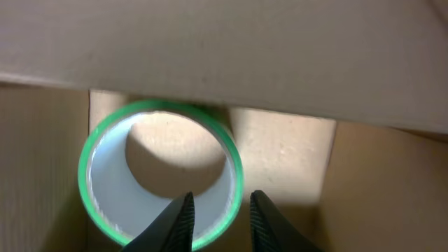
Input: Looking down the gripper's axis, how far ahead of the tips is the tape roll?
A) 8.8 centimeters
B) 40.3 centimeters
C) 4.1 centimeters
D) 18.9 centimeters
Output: C
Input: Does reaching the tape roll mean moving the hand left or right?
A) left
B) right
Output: A
